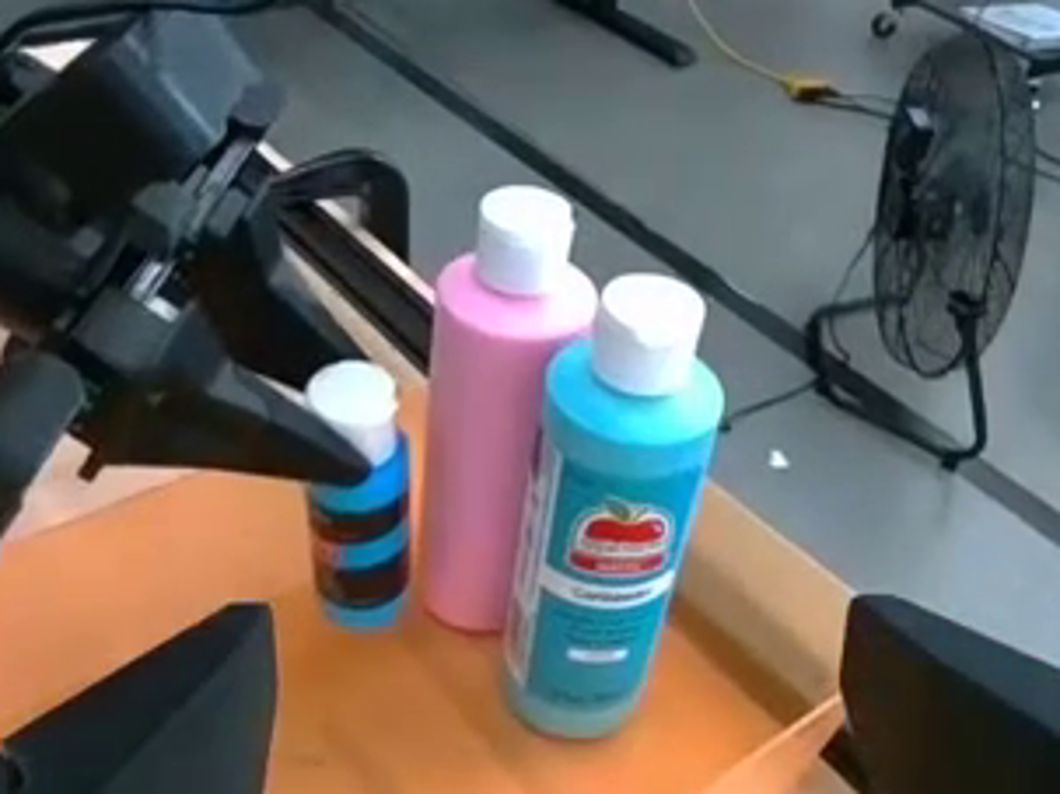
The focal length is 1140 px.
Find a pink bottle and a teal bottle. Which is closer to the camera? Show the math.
Pink bottle: at (516, 299), depth ≈ 33.1 cm
Teal bottle: at (634, 390), depth ≈ 29.8 cm
Comparison: 29.8 < 33.1
Closer: teal bottle
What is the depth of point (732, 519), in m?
0.387
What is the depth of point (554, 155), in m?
2.596
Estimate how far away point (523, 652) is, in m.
0.368
